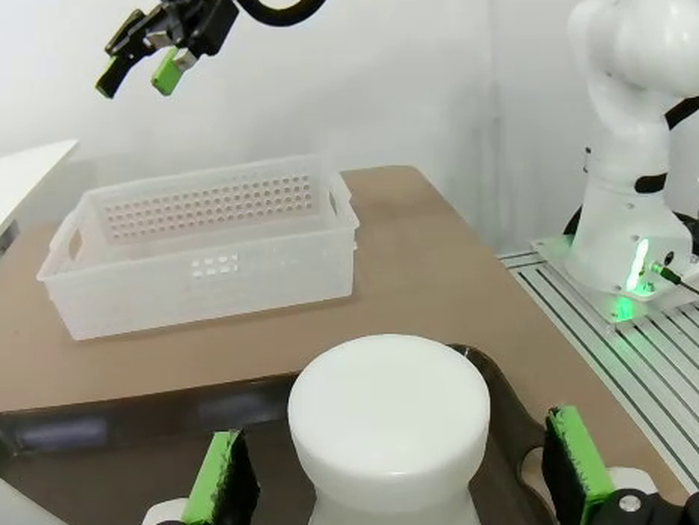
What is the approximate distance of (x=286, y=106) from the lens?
4.402 ft

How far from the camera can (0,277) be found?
0.570 meters

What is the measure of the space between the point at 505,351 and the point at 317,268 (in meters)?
0.173

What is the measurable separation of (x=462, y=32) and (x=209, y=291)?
3.748ft

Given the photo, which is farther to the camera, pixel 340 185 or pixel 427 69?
pixel 427 69

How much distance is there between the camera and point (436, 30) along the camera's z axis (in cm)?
131.1

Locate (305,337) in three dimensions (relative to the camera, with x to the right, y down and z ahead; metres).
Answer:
(-0.036, 0.062, 0.445)

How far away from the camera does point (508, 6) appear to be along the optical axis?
4.250ft

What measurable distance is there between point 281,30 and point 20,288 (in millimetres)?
946

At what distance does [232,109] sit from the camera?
1.322 m

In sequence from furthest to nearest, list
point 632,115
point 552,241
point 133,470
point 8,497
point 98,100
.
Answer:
point 98,100, point 552,241, point 632,115, point 133,470, point 8,497

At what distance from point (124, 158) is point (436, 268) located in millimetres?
1076

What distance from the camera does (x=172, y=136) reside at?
1.323 metres

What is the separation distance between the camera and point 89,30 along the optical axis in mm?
1154

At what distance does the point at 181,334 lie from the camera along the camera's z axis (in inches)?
17.99

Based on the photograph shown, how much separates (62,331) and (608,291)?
67.0 centimetres

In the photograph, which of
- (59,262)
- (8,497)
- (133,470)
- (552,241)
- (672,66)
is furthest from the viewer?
(552,241)

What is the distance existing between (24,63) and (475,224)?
1345mm

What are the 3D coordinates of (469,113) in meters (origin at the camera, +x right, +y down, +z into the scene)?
(0.326, -0.409, 1.430)

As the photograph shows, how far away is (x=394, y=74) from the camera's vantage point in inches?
53.17

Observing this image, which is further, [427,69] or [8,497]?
[427,69]

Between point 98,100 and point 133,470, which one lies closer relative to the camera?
point 133,470

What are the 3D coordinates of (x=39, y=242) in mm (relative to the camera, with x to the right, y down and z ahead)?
(-410, -28, 642)
